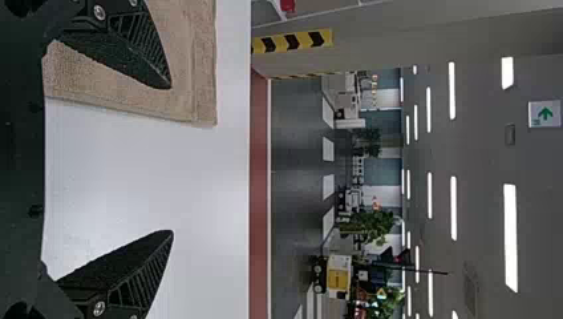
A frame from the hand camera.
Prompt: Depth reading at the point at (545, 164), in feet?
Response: roughly 9.1 feet

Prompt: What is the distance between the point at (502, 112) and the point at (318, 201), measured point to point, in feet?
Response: roughly 11.5 feet

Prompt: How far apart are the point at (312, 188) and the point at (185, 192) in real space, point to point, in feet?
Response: roughly 17.0 feet

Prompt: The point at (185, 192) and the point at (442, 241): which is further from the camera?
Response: the point at (442, 241)

